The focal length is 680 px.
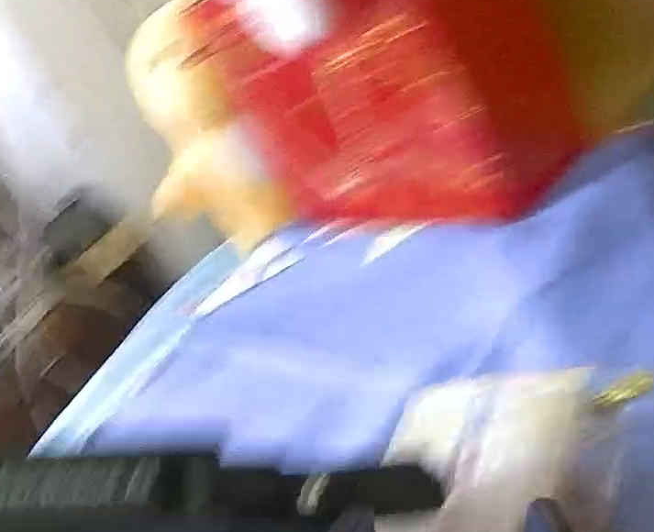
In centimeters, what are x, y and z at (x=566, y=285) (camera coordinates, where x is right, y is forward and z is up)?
(9.9, 27.2, -0.7)

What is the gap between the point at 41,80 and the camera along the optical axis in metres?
0.679

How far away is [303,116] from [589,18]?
0.190 meters

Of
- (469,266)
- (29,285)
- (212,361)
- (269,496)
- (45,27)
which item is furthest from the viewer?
(29,285)

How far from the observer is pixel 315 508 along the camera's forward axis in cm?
14.5

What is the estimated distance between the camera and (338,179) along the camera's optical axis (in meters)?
0.450

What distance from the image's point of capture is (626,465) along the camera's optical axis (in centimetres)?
18.0

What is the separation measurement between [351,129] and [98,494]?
320 mm

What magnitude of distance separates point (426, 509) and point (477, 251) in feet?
0.686

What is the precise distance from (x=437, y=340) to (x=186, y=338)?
0.789ft

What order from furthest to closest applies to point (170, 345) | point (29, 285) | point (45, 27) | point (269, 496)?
point (29, 285) → point (45, 27) → point (170, 345) → point (269, 496)

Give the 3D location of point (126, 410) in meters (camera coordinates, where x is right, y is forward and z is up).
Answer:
(-0.140, 0.449, -0.094)

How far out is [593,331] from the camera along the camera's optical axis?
240 mm

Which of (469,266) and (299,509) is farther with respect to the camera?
(469,266)

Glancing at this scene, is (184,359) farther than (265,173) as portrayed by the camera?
No

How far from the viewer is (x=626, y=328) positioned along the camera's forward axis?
234mm

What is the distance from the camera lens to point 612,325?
239 mm

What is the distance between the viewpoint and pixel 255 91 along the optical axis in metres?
0.456

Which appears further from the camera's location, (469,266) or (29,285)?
(29,285)

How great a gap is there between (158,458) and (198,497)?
0.035 feet

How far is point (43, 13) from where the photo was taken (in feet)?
2.208

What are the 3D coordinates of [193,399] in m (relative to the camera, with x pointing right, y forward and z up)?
(-0.080, 0.394, -0.076)

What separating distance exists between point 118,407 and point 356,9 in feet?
0.999
